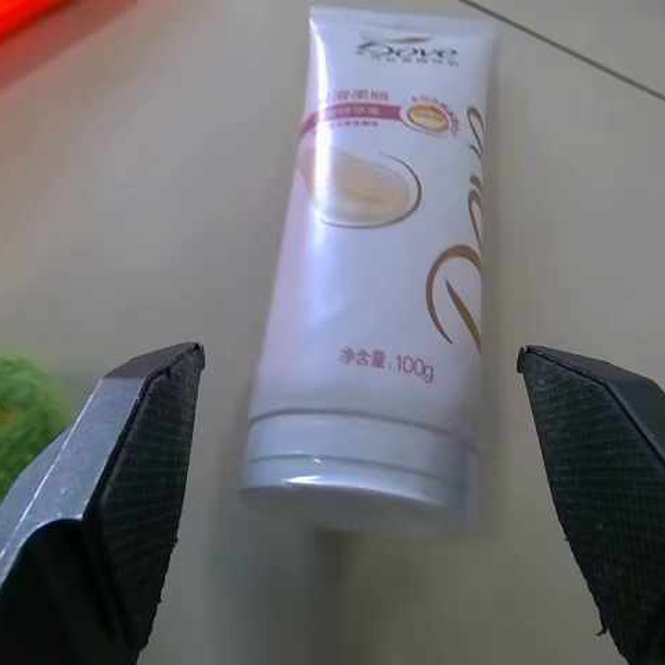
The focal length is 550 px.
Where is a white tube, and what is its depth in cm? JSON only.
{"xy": [365, 405], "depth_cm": 9.5}
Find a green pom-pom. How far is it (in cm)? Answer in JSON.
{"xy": [7, 412], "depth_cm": 10.5}
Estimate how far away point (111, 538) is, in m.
0.061
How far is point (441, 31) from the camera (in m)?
0.165
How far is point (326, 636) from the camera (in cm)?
10.1
